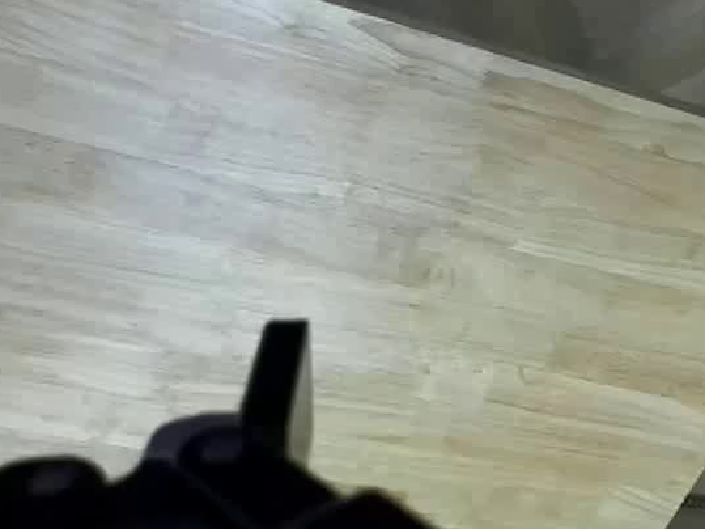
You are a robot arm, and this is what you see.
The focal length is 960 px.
Point (x=304, y=84) appears at a camera distance of 640 millimetres.
Point (x=302, y=198) and point (x=328, y=67) sit about 99 millimetres from each other.
Looking through the camera, point (x=284, y=0) is about 609 millimetres away.
Looking through the camera, point (x=151, y=126) is about 646 millimetres away.
The camera depth at point (x=226, y=261) is 707 millimetres.
As the crow flies, point (x=151, y=126) to point (x=81, y=309) is 158 millimetres.
